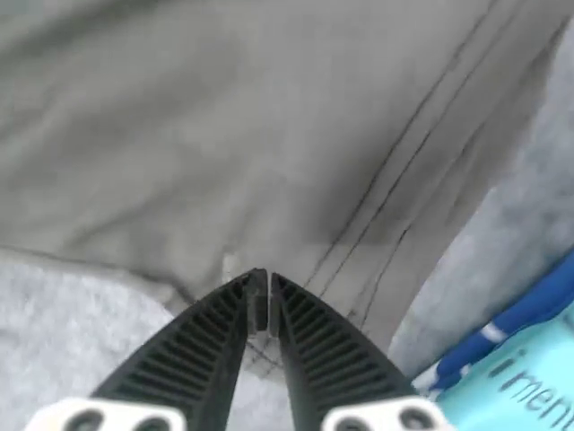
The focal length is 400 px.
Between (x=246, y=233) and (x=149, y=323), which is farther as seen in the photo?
(x=149, y=323)

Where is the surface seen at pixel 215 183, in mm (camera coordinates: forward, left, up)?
(167, 33, 13)

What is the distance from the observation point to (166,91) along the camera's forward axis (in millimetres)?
152

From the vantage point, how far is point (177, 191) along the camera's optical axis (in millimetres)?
170

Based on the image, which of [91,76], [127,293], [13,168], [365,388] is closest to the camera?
[365,388]

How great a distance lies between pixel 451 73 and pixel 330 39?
47mm

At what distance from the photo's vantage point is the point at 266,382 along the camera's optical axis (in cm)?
21.2

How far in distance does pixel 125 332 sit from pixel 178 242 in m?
0.059

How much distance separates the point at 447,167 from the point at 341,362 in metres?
0.102

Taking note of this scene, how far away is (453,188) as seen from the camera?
0.167 metres

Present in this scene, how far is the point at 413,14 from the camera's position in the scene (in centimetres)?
14.3

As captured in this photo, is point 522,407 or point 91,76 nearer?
point 91,76

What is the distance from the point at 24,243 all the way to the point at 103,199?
45 millimetres

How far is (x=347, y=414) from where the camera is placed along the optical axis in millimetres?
75

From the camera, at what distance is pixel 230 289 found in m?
0.122

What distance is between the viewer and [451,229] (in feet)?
0.573

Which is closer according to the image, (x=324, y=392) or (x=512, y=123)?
(x=324, y=392)

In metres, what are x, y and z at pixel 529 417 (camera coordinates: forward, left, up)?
(0.171, -0.099, -0.085)

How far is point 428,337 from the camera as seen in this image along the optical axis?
19.9cm

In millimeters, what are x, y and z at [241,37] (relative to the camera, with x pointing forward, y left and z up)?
(146, 19, 64)

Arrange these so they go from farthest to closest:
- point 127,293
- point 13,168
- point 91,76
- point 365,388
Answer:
point 127,293
point 13,168
point 91,76
point 365,388

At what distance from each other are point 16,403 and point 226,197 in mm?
176

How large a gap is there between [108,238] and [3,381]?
0.376 ft
